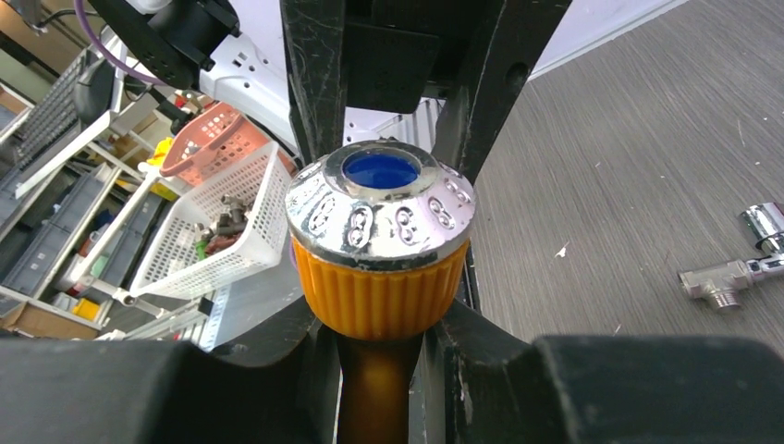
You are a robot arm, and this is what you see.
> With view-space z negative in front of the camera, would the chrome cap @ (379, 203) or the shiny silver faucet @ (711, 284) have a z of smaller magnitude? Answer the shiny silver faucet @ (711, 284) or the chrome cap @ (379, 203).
The chrome cap.
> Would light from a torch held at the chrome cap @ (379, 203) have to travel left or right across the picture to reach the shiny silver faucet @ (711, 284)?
Right.
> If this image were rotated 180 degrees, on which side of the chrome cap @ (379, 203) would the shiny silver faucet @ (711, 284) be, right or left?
Left.
